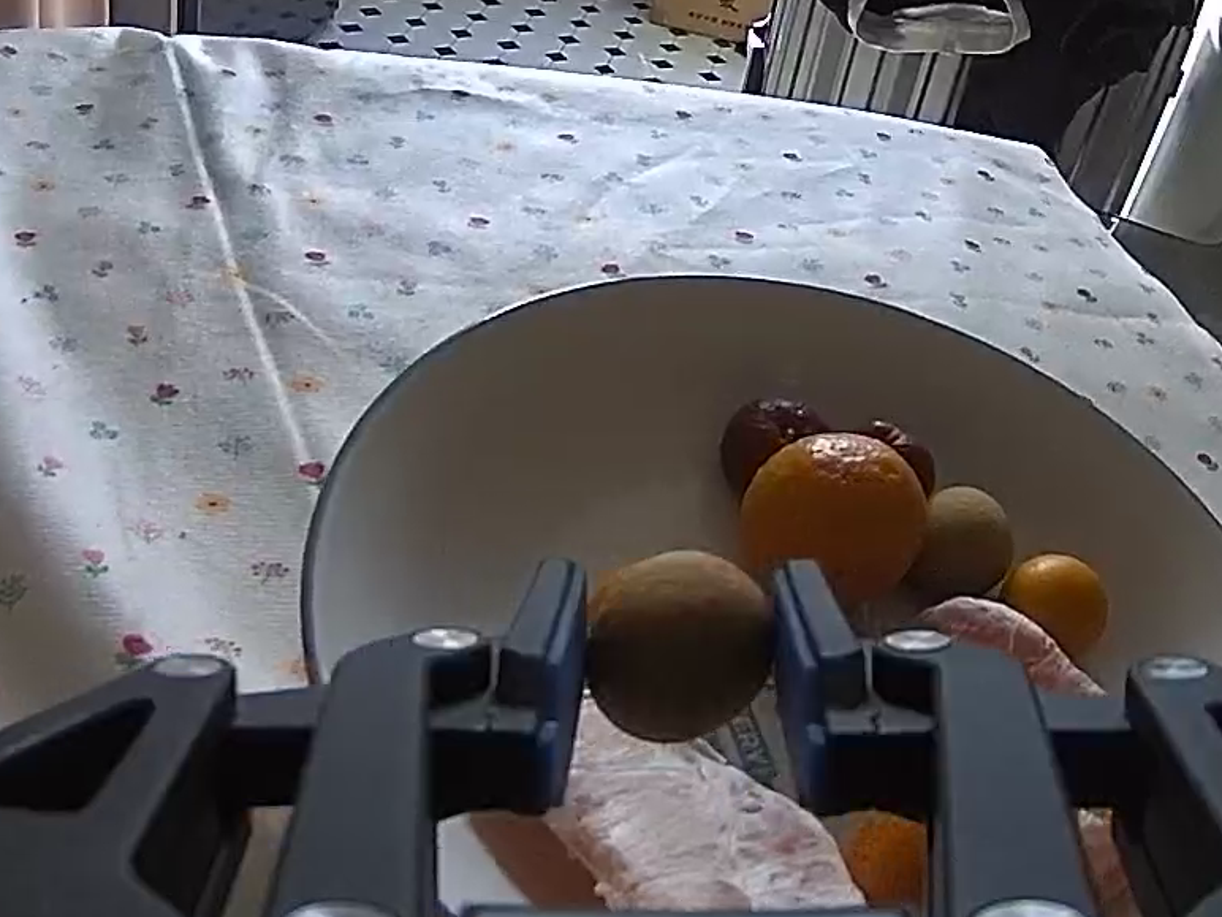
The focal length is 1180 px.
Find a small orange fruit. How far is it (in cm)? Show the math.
Position in the image: (834, 499)
Opposite edges: (753, 480), (921, 546)
Size in the image = √((921 − 753)² + (546 − 480)²) = 180 px
Physical size ≈ 3.9 cm
Depth = focal length × physical size / size in the image = 1180 × 3.9 / 180 = 25.6 cm
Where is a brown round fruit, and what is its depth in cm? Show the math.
Position in the image: (676, 656)
Opposite edges: (678, 551), (678, 740)
Size in the image = 740 − 551 = 189 px
Physical size ≈ 2.3 cm
Depth = focal length × physical size / size in the image = 1180 × 2.3 / 189 = 14.4 cm
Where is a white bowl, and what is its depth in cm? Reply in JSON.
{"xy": [553, 428], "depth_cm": 26.1}
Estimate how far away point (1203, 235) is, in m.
1.241
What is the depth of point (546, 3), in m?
2.406
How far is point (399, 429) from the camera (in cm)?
22.9
